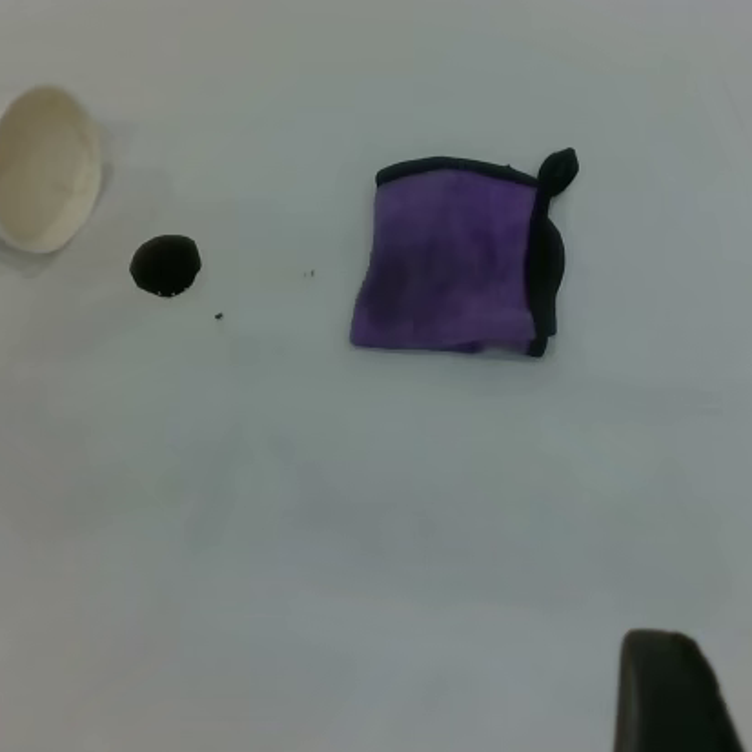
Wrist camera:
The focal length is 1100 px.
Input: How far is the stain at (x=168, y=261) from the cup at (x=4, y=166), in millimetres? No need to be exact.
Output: 97
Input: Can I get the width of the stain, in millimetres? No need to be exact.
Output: 39
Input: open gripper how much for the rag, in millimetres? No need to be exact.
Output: 105
